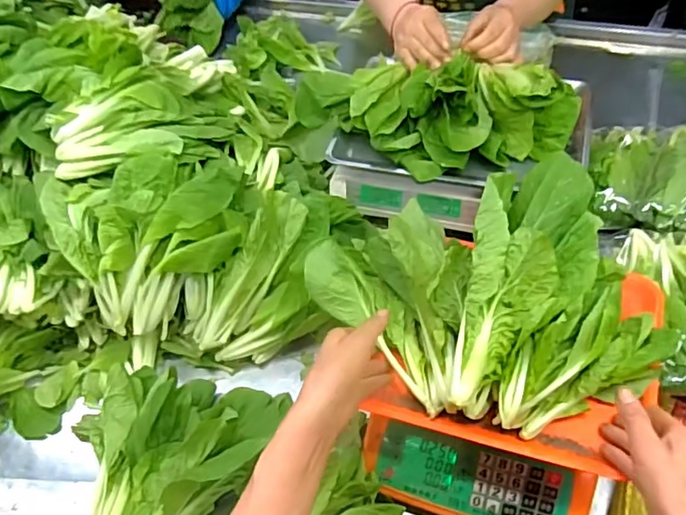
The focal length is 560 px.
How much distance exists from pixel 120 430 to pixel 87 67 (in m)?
0.468

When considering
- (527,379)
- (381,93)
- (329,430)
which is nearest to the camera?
(329,430)

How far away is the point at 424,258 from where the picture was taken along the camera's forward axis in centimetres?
53.6

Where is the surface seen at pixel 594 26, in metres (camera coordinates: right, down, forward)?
(0.463, -0.416, 1.042)

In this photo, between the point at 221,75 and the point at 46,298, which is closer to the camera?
the point at 46,298

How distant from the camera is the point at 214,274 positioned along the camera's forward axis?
70.0 centimetres

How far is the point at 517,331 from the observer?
0.491 metres

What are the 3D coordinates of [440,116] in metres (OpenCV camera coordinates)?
(0.131, -0.180, 0.748)

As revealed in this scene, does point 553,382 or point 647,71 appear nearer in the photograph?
point 553,382

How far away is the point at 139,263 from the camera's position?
0.648 metres

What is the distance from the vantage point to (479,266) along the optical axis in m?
0.500

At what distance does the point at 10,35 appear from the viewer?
31.74 inches

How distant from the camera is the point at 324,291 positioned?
1.897ft

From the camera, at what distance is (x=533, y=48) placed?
1026 millimetres

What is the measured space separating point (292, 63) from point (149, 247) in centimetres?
57.6

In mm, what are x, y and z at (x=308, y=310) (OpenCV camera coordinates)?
(-41, 69, 688)

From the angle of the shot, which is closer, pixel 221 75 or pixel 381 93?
pixel 381 93

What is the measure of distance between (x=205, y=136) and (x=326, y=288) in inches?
11.61

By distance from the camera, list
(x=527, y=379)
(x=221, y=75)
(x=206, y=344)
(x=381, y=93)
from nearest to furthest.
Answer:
1. (x=527, y=379)
2. (x=206, y=344)
3. (x=381, y=93)
4. (x=221, y=75)

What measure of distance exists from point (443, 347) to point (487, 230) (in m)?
0.116

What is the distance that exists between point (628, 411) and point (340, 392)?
0.741ft

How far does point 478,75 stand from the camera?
0.803 m

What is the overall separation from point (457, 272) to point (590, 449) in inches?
8.08
